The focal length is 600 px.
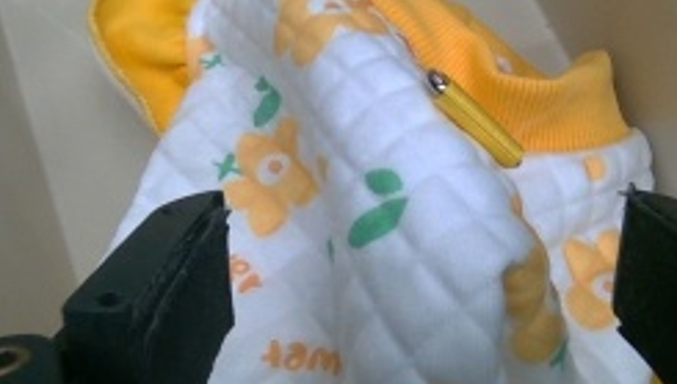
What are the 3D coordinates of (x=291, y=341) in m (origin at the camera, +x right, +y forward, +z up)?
(-0.010, 0.129, -0.032)

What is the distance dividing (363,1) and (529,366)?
0.088 meters

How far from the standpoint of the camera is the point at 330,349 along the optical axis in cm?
12.8

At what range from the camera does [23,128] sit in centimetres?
19.7

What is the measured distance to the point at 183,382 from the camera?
3.11 inches

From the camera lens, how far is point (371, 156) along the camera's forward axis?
104 millimetres

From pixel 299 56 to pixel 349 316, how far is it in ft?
0.191

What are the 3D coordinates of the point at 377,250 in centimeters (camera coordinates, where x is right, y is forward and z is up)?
(0.6, 9.7, -0.9)

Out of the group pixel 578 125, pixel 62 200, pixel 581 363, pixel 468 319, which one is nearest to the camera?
pixel 468 319

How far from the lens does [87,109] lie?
204mm

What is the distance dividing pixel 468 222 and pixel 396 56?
0.043 m

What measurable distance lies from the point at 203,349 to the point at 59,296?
10.9 cm

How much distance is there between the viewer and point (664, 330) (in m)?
0.085

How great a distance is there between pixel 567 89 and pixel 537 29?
5.8cm

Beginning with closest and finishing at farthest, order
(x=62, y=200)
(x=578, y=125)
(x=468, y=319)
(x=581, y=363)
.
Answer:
(x=468, y=319) → (x=581, y=363) → (x=578, y=125) → (x=62, y=200)

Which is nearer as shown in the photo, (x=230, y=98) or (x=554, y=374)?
(x=554, y=374)

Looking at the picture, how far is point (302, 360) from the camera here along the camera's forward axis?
0.127 metres

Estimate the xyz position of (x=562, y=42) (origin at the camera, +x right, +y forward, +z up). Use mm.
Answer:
(74, 194, 49)

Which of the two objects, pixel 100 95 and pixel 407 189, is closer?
pixel 407 189

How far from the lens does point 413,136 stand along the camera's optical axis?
102 mm

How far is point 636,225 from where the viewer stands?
91mm

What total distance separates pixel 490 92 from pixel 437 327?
0.264 feet
